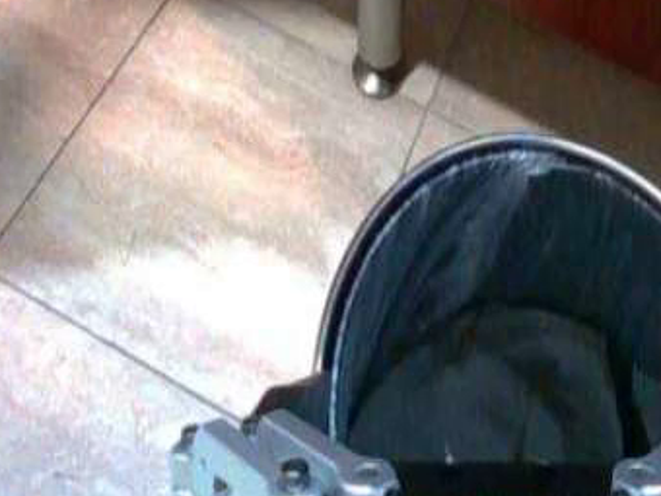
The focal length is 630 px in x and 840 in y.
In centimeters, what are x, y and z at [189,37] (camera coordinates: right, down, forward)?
(-14.0, -16.2, 67.0)

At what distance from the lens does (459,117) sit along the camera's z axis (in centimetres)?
64.4

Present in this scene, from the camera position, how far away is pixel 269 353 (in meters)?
0.560

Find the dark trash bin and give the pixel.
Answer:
(407, 195)

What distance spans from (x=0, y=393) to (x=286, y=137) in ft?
0.911

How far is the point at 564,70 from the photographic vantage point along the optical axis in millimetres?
663

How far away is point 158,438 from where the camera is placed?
537 mm

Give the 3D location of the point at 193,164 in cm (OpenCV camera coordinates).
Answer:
(-12.4, -6.0, 62.0)

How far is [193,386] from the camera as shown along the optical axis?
550 mm

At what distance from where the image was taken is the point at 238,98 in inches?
25.41

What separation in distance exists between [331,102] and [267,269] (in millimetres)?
150

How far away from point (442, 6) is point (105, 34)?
0.347m

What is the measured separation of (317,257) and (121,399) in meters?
0.178

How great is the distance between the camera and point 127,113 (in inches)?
25.10

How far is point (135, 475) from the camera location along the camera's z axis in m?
0.527
